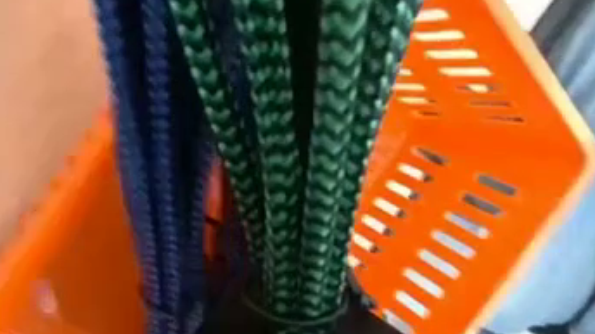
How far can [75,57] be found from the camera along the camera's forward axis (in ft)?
0.482

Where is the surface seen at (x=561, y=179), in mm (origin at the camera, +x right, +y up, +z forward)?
(73, -4, 165)

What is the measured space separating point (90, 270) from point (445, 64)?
120 millimetres

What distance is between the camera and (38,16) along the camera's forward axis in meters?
0.139

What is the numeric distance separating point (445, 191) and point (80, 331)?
123 mm

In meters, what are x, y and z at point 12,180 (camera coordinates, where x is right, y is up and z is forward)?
(-0.079, -0.004, 0.148)

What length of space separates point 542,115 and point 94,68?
122 mm

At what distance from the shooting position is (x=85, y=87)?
0.494ft

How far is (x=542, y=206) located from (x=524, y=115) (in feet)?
0.086

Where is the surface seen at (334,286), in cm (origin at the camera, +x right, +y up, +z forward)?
(0.5, -1.7, 7.9)

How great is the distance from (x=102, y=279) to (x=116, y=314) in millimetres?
14

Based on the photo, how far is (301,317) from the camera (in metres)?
0.079

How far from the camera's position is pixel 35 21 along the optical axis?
0.139 m

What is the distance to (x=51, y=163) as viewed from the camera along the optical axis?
15.2 cm

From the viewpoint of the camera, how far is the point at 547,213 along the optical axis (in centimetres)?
16.3

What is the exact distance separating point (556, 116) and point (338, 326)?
10.4cm

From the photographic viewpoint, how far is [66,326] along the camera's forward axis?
0.536 ft

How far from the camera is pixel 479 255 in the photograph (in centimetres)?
16.7
